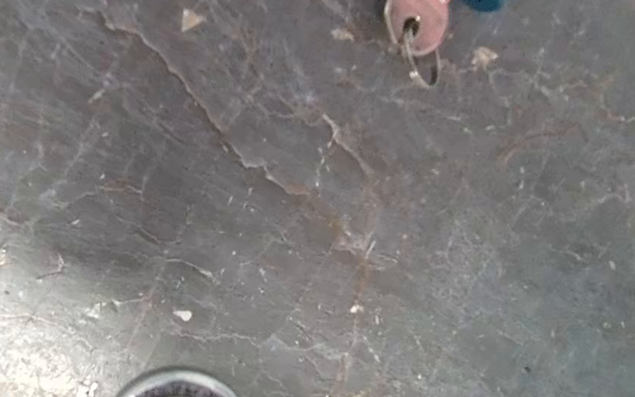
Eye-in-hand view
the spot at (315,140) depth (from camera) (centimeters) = 15
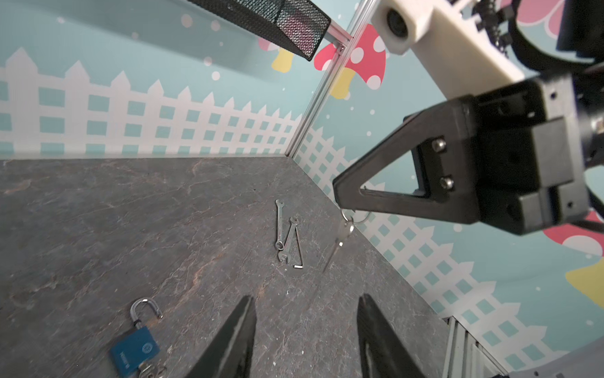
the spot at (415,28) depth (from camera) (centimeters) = 13
